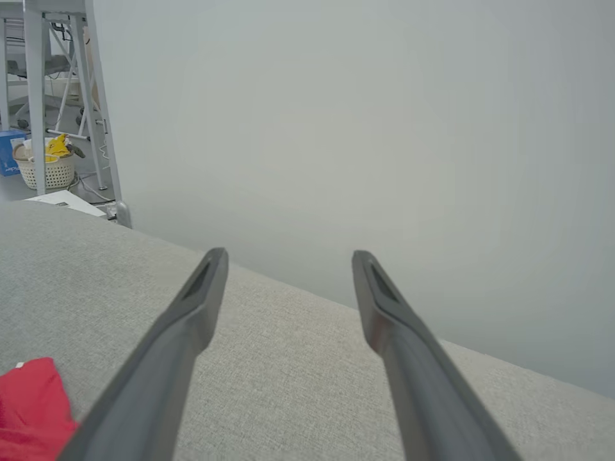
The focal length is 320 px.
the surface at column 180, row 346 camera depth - 7 centimetres
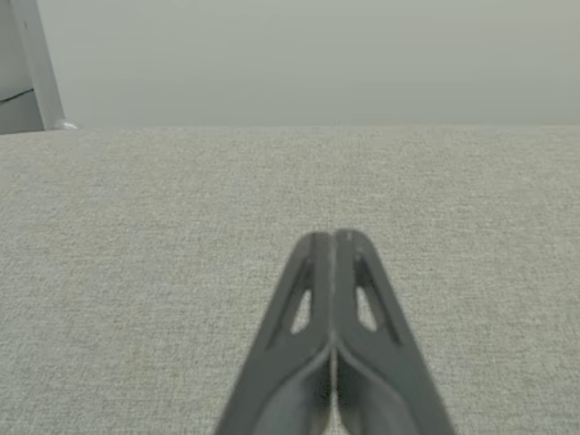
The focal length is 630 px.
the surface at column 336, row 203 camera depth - 37 centimetres
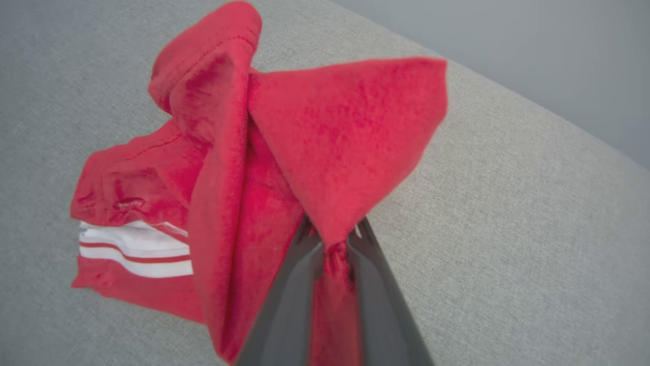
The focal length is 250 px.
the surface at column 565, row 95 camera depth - 41 centimetres
